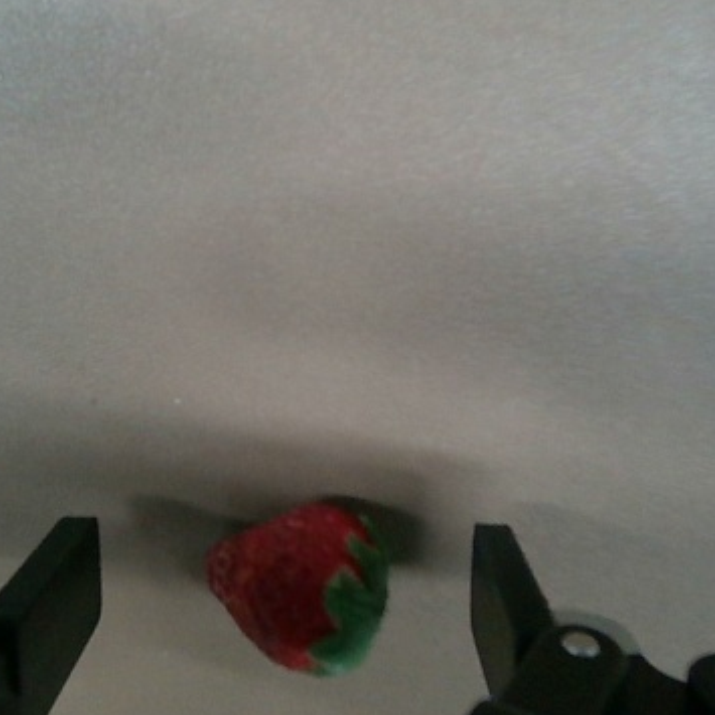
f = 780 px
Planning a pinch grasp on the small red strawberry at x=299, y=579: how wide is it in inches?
It's about 1.2 inches across.
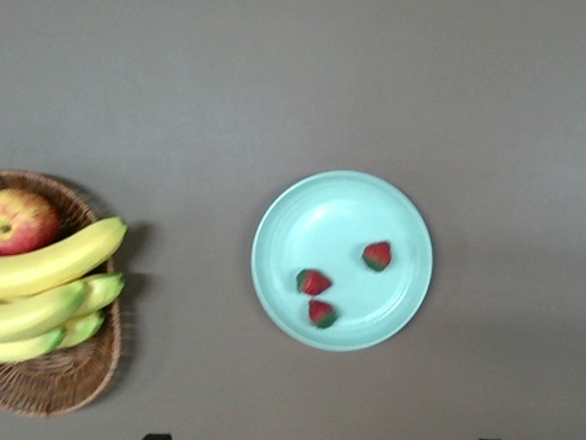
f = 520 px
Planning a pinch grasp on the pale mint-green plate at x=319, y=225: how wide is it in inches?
It's about 7.9 inches across.
